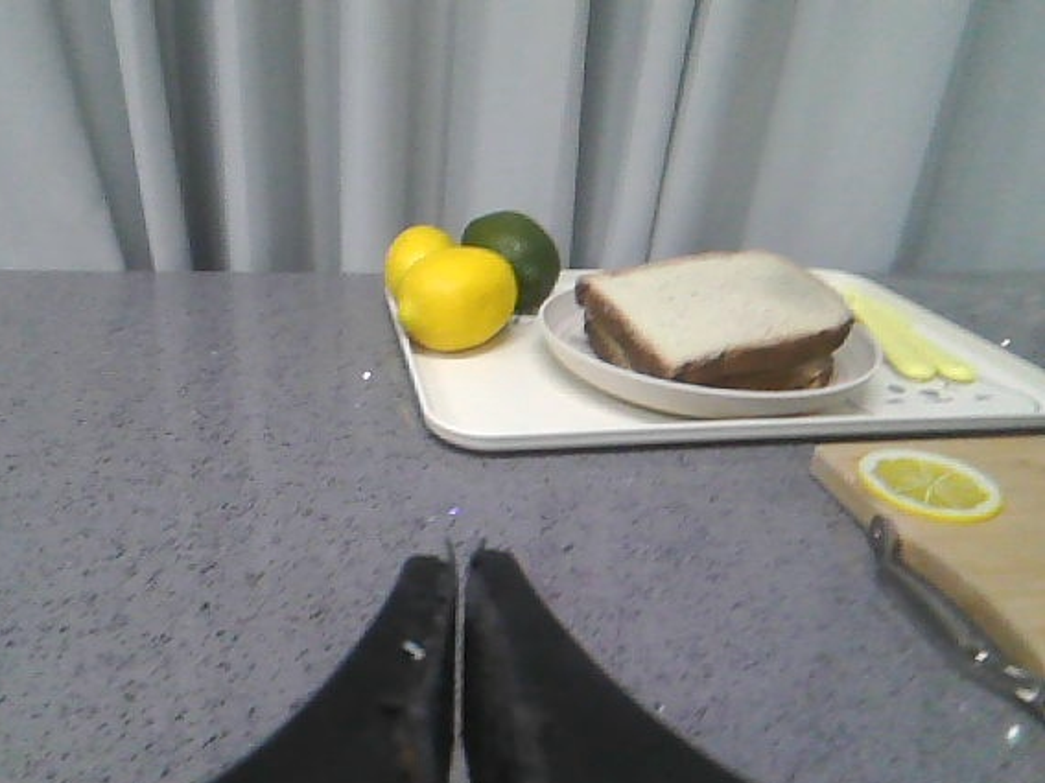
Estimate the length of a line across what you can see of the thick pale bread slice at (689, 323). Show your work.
Actual size ≈ 14.5 cm
Endpoints: (591, 342), (840, 296)
Apparent size = √((840 - 591)² + (342 - 296)²) = 253 px
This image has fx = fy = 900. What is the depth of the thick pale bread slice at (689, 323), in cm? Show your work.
Distance from the camera = focal length × actual size / apparent size = 900 × 14.5 / 253 = 51.6 cm
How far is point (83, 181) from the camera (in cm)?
65.5
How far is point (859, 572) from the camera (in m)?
0.37
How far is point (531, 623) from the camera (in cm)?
9.8
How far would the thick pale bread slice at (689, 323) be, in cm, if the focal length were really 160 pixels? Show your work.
Distance from the camera = focal length × actual size / apparent size = 160 × 14.5 / 253 = 9.2 cm
